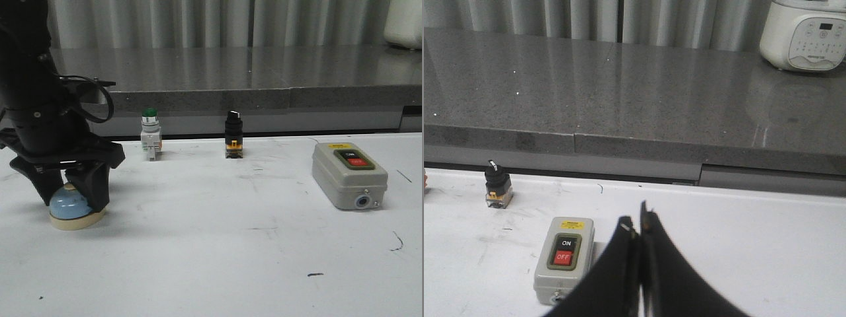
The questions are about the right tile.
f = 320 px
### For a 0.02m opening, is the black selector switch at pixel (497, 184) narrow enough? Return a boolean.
false

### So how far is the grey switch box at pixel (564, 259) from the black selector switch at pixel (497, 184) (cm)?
18.7cm

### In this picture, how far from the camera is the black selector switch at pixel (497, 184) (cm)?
49.1cm

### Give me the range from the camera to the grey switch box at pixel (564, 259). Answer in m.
0.373m

